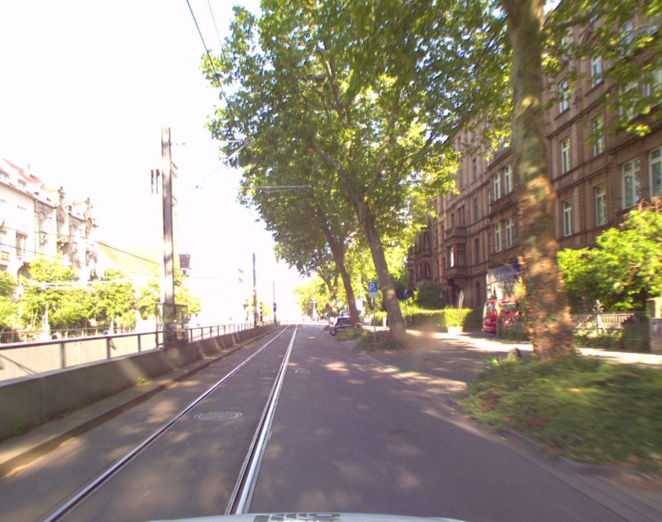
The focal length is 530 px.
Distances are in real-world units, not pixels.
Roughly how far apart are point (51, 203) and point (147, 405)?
63.6 meters

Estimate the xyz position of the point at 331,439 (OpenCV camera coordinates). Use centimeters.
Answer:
(-2, 216, 636)

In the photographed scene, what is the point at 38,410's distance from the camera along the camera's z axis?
6.71 metres

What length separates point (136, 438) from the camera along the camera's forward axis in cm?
649

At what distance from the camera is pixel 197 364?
51.5ft

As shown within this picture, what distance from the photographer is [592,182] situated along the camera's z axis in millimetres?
30677

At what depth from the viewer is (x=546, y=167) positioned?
934 cm

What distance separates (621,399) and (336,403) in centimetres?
454

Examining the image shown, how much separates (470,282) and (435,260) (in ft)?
42.7

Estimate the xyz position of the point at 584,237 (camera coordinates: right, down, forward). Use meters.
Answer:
(13.99, -1.17, 31.31)

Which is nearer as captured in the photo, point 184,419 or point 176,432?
point 176,432

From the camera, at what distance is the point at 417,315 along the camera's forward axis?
45008mm

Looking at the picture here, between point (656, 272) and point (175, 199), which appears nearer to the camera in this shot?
point (175, 199)

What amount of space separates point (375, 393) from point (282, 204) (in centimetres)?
3119

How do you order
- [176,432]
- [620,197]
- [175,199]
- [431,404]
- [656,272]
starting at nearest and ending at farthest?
[176,432], [431,404], [175,199], [656,272], [620,197]

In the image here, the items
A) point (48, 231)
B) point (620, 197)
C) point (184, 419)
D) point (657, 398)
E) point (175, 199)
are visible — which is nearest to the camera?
point (657, 398)

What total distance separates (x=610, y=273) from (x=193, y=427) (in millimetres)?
14860

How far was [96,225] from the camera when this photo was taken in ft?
256

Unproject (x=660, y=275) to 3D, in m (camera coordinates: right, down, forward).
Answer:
(9.65, 0.49, 16.61)

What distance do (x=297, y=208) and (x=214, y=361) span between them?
704 inches

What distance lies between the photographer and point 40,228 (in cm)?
6189

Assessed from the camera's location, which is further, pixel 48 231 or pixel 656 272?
pixel 48 231

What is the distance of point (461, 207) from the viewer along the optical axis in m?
53.3
